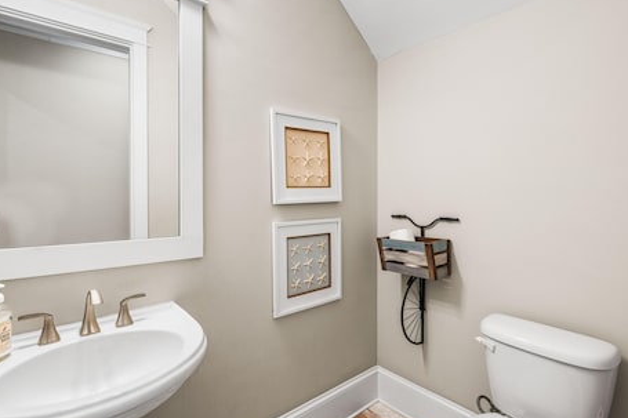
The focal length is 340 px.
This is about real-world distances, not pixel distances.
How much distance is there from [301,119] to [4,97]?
107 centimetres

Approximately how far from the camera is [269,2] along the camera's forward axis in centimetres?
149

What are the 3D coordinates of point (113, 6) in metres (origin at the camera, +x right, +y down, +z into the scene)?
(-0.69, -0.70, 1.13)

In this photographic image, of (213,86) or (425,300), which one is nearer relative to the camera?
(213,86)

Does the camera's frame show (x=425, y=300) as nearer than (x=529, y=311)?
No

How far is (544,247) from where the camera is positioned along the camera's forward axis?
4.65ft

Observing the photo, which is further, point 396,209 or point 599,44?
point 396,209

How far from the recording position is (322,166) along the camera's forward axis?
5.63ft

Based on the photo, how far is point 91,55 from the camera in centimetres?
110

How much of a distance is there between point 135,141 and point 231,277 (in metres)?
0.64

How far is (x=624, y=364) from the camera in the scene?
1259 millimetres

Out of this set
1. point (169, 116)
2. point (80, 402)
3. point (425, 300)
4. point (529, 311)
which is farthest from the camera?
point (425, 300)

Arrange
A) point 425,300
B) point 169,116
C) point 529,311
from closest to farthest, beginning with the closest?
point 169,116 < point 529,311 < point 425,300

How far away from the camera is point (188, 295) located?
130cm

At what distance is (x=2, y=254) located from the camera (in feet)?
3.08

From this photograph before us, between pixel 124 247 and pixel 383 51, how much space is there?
1.63 m

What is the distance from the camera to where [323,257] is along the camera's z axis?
1751 mm

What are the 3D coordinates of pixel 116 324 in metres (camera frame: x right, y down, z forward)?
(-0.62, 0.36, 1.06)

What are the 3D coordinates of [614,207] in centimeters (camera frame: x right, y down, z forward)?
(105, -1, 125)

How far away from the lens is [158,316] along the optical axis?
1.14m

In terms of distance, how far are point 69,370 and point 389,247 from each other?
1329mm

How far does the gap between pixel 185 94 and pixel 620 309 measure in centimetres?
173

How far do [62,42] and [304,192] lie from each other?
3.46 ft
